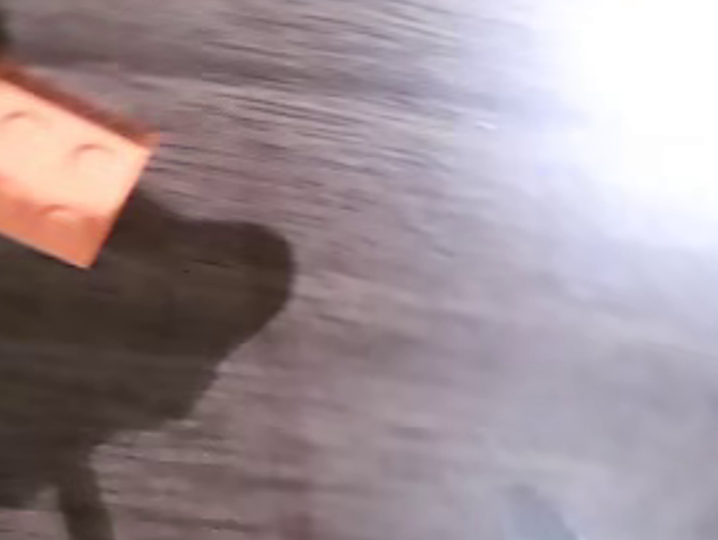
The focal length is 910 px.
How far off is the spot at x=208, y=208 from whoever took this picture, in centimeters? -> 12.7cm
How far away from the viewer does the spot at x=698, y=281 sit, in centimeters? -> 13.7cm
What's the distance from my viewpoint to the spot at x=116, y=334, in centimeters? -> 13.0cm
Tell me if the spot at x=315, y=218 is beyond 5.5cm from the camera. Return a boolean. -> True
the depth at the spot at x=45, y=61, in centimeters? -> 12.0cm
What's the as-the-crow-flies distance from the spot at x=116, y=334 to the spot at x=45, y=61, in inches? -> 1.5in
